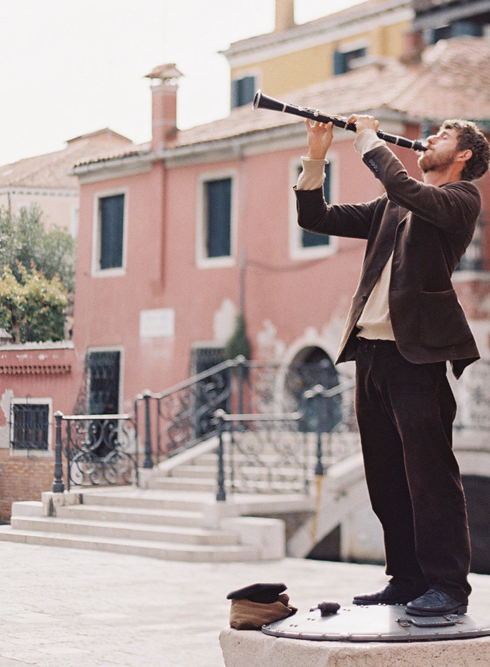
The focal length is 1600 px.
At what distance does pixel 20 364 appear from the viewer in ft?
36.7

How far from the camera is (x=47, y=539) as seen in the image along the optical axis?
16.3 m

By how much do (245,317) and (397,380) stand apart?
18.3 meters

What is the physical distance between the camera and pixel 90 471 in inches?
682

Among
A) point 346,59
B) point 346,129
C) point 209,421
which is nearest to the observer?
point 346,129

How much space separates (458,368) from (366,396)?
277mm

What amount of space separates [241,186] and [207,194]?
0.61 meters

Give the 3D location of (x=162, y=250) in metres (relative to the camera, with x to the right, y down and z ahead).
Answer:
(-1.15, -1.16, 22.34)

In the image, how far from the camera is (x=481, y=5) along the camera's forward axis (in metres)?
21.8

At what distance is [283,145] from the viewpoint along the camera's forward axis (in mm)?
22290

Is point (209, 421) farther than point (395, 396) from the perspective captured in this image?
Yes

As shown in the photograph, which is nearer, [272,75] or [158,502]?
[158,502]

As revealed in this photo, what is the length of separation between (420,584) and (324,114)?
1331 mm

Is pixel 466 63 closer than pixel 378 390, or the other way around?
pixel 378 390

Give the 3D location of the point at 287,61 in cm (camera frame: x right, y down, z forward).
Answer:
(87, -562, 3282)

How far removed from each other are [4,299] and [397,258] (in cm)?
648

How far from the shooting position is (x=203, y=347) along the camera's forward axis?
898 inches

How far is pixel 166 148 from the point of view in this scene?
2188 cm

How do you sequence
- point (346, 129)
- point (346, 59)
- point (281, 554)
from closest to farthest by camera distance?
1. point (346, 129)
2. point (281, 554)
3. point (346, 59)

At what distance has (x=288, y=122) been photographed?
22.2m

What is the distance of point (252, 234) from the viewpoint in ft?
74.5

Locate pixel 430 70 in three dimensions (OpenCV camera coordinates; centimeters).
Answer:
(254, -362, 2172)

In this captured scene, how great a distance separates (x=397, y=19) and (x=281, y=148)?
8.85 metres
